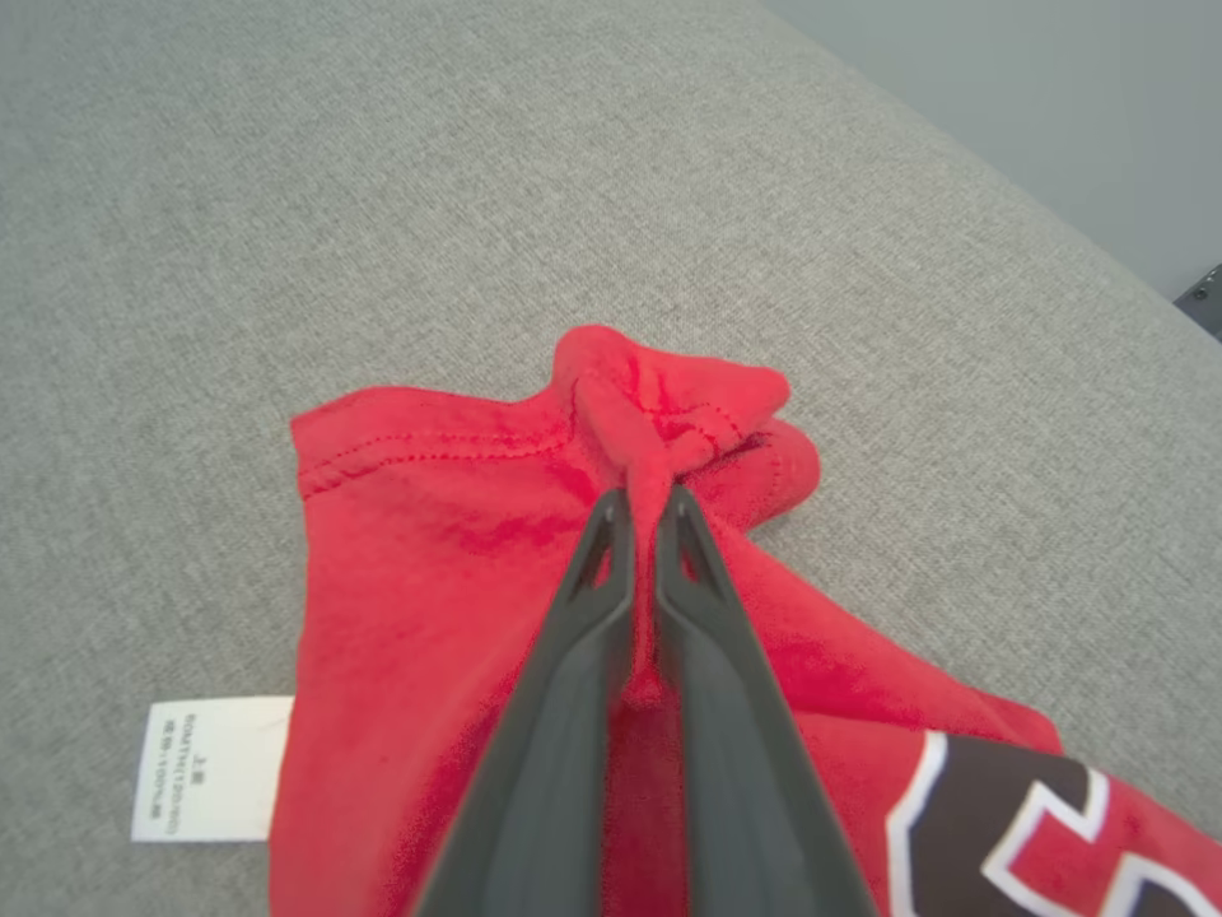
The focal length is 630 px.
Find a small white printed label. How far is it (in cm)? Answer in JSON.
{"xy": [217, 740], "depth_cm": 12.6}
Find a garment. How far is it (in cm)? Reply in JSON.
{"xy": [453, 482], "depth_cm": 13.6}
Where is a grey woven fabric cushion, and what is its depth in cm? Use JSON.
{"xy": [189, 214], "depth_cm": 18.2}
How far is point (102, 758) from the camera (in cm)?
12.4
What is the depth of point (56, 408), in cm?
15.5
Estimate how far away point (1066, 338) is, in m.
0.19
